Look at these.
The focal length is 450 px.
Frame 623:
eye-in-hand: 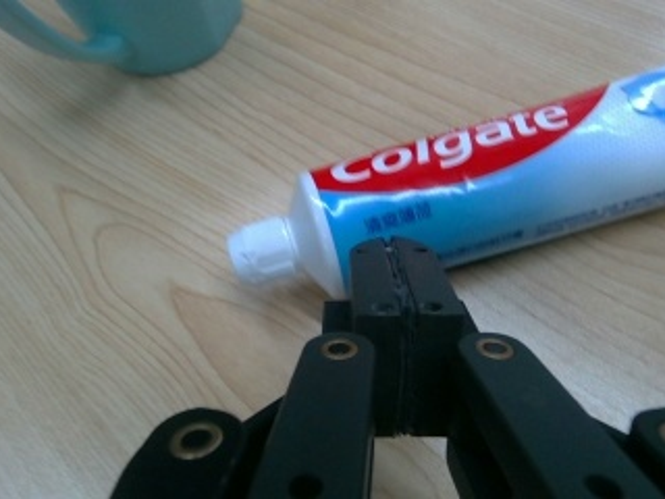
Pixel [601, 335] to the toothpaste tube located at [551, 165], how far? approx 5.1cm
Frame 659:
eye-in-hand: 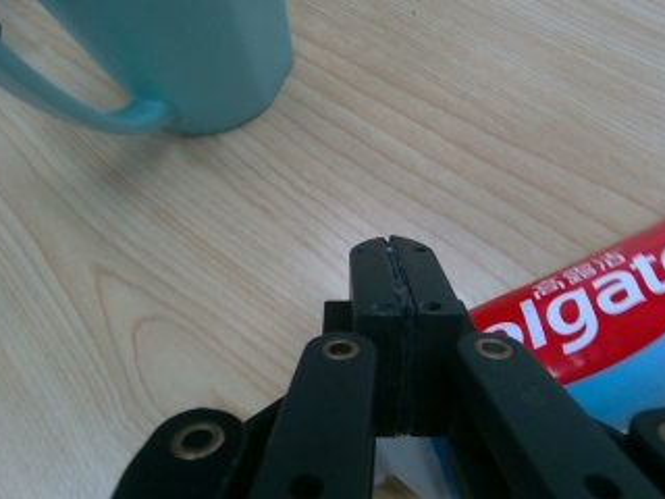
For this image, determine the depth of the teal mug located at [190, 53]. About 15.1cm from the camera.
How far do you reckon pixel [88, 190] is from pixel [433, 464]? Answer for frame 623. My estimate is 15.8cm.
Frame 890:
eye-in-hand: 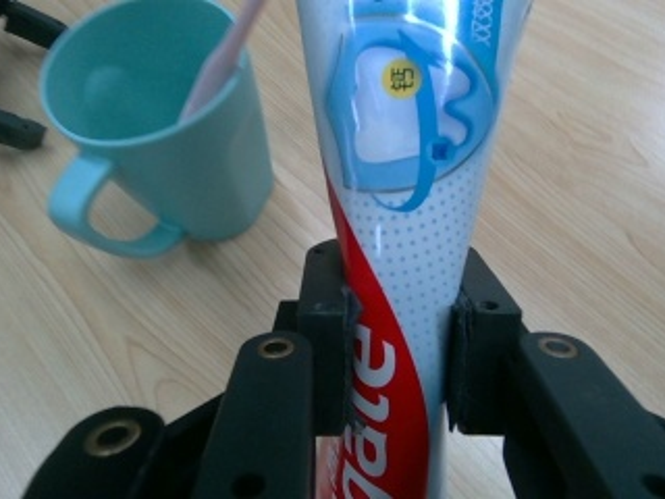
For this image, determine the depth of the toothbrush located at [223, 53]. 18.4cm, roughly.
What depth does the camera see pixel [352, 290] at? About 8.1cm from the camera.
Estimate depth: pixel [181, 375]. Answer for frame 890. That's 23.3cm.
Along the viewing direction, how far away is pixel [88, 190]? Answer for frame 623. Approximately 17.9cm.
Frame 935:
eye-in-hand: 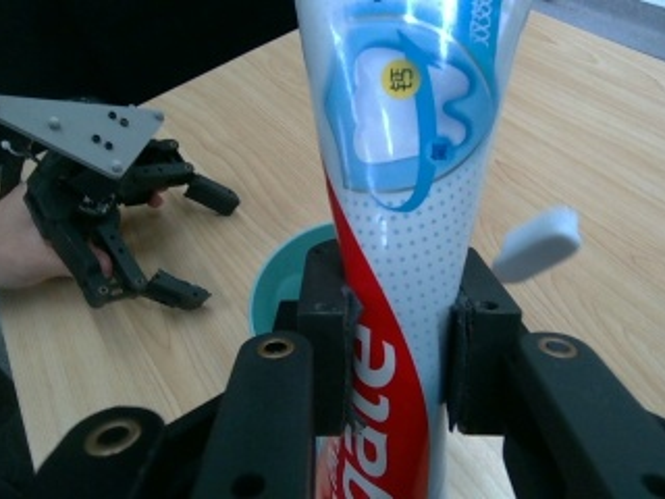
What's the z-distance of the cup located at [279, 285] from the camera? Maybe 22.4cm.
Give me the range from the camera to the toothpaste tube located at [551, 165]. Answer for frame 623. About 11.8cm.
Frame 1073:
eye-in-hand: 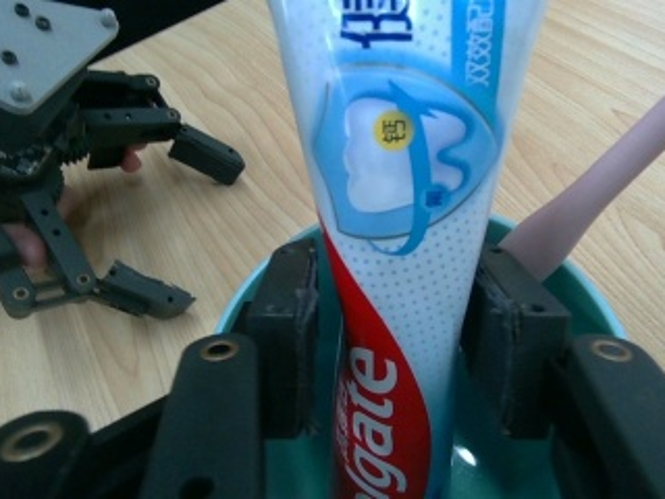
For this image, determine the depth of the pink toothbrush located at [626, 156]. Around 7.3cm.
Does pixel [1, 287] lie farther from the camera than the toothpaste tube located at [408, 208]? Yes
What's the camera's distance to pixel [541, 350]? About 7.1cm from the camera.
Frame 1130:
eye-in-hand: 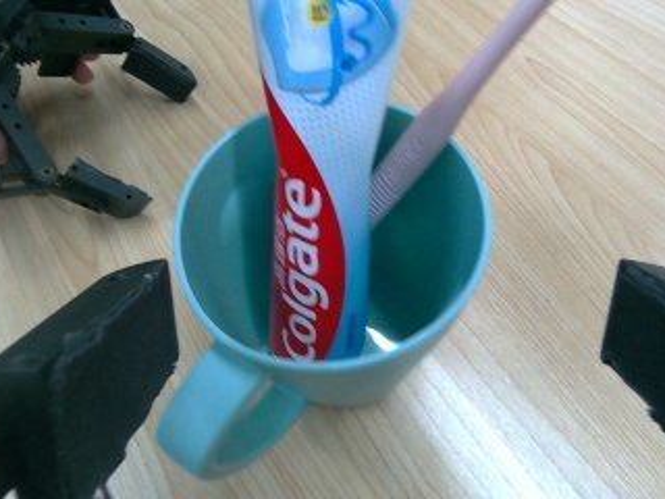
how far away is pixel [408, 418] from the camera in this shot Maybe 19.2cm.
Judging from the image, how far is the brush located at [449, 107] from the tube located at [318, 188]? Estimated: 4.4cm.
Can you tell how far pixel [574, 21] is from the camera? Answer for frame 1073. 29.9cm, roughly.
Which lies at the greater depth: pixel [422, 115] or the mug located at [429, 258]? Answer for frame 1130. The mug located at [429, 258] lies farther out.
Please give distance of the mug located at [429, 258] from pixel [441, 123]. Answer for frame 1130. Roughly 5.9cm in a straight line.
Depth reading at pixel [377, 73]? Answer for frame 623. 18.8cm or so.
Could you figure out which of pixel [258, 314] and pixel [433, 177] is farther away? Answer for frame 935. Pixel [258, 314] is further.
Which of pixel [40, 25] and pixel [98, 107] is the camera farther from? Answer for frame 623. Probably pixel [98, 107].
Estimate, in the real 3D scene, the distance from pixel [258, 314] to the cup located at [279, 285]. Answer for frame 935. They're about 2.0cm apart.
